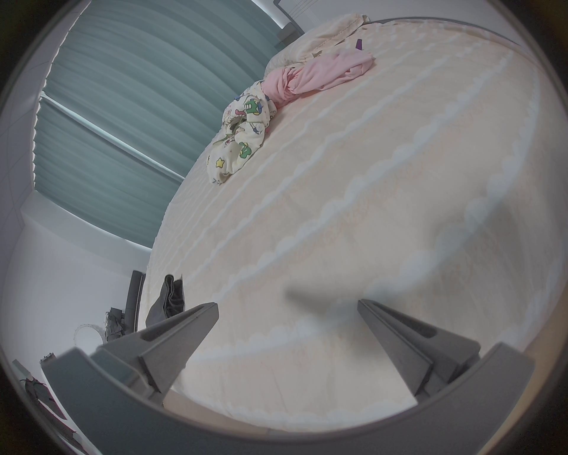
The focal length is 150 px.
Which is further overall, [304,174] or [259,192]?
[259,192]

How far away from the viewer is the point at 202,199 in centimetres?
42.6

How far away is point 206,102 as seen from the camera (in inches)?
41.88

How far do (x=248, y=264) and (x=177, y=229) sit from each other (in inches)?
21.22

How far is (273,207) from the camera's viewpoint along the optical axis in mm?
187

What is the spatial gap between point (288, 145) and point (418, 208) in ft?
0.649

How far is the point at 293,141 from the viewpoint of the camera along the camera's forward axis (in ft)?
0.715

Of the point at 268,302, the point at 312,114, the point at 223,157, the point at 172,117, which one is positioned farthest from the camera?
the point at 172,117

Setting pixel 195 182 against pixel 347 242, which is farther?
pixel 195 182

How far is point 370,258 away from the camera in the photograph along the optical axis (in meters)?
0.096

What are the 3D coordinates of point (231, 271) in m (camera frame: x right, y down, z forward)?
(-0.070, 0.058, 0.195)

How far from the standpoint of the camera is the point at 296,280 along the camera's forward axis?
127 mm

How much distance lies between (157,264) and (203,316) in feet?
2.844

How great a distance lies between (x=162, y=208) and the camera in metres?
1.707

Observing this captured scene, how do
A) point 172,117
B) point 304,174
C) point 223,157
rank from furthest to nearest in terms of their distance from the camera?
point 172,117 → point 223,157 → point 304,174

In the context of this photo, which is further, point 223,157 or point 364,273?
point 223,157

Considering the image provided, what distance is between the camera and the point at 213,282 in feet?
0.705

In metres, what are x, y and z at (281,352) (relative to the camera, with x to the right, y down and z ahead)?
(-0.002, 0.103, 0.107)

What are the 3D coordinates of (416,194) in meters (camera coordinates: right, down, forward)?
(0.096, -0.024, 0.087)

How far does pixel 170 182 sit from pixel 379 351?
6.857 ft

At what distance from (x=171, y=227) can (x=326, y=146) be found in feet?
2.651

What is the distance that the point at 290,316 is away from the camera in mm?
116

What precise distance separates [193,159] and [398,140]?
5.997 ft
